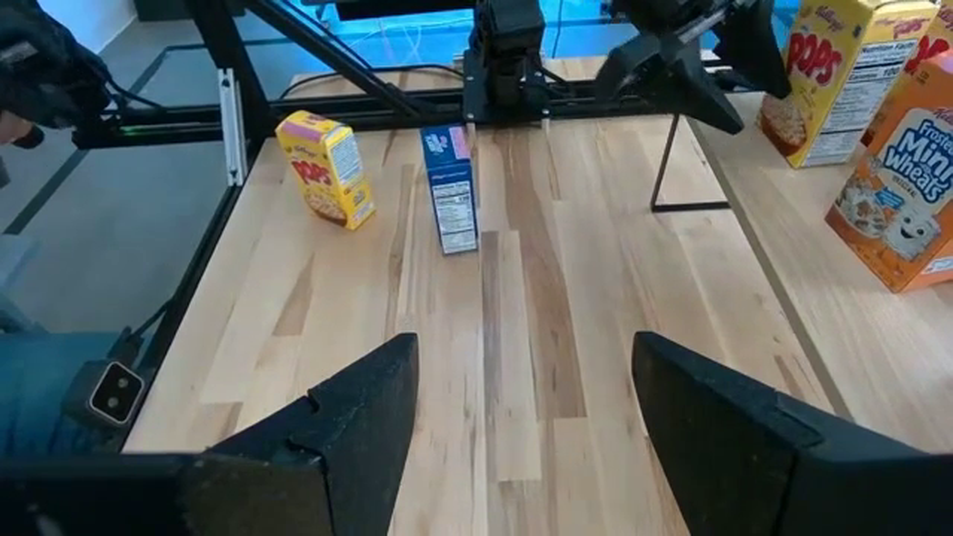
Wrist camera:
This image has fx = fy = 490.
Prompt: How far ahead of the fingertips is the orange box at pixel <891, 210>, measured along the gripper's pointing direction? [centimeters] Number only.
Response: 19

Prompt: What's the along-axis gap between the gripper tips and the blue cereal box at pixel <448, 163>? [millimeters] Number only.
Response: 367

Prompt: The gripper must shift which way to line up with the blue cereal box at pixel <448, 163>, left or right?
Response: left

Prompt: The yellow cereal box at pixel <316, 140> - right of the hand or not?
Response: No.

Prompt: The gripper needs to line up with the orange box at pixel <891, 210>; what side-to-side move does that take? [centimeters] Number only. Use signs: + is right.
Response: +24

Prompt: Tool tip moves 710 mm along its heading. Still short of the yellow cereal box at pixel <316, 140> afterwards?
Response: No.

